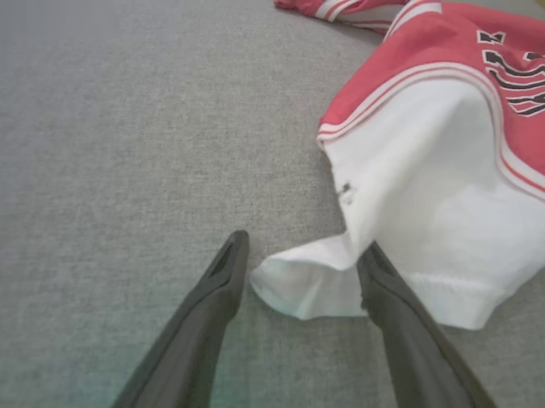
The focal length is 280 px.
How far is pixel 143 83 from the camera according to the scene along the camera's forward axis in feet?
0.526

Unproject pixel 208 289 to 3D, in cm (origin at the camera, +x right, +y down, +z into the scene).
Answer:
(-1.8, 2.4, 7.9)

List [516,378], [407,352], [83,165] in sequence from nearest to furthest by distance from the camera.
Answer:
[407,352] < [516,378] < [83,165]

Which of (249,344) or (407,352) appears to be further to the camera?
(249,344)

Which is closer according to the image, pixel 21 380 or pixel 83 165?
pixel 21 380

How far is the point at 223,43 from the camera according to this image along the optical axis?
7.59 inches

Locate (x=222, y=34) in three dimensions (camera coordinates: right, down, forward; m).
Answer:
(-0.034, -0.117, 0.200)

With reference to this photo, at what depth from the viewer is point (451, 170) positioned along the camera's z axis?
0.105m

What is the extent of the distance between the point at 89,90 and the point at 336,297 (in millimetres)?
160

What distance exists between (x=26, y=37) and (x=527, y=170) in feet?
0.967

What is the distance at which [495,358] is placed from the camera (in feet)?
0.292

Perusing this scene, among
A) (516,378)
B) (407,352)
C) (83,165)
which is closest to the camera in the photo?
(407,352)

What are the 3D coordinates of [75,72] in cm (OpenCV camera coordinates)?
(-10.8, -7.2, 16.3)

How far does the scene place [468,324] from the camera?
0.305 feet

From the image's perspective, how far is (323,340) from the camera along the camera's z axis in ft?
0.296

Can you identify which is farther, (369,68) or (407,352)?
(369,68)

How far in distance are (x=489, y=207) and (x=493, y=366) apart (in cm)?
6.2

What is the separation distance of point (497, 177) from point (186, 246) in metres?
0.132

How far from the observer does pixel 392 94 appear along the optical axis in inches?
4.49

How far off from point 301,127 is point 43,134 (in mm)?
119

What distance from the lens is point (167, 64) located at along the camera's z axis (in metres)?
0.173

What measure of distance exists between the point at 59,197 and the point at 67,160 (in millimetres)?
20

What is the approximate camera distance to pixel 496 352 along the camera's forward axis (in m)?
0.090
